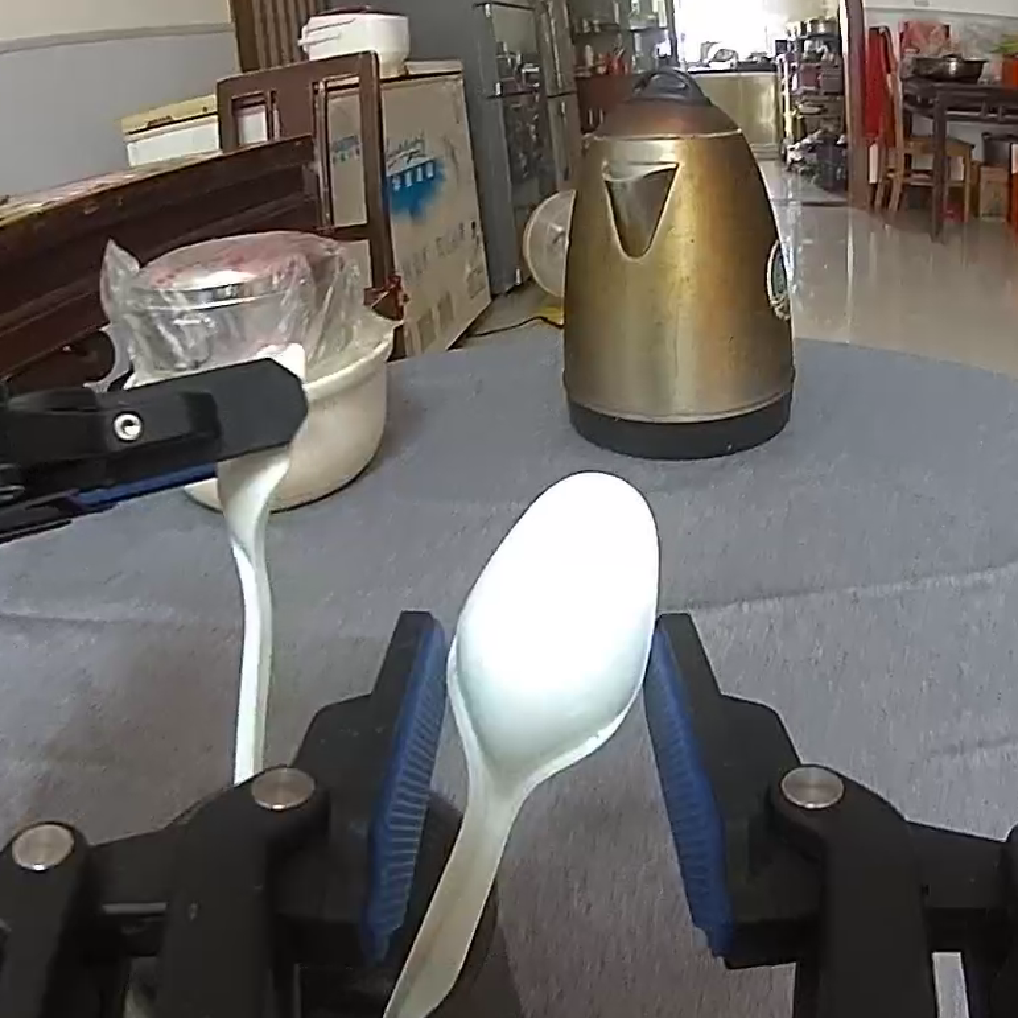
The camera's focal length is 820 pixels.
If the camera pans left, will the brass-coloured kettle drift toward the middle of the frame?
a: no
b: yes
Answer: a
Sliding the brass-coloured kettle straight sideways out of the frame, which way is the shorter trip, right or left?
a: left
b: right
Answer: b
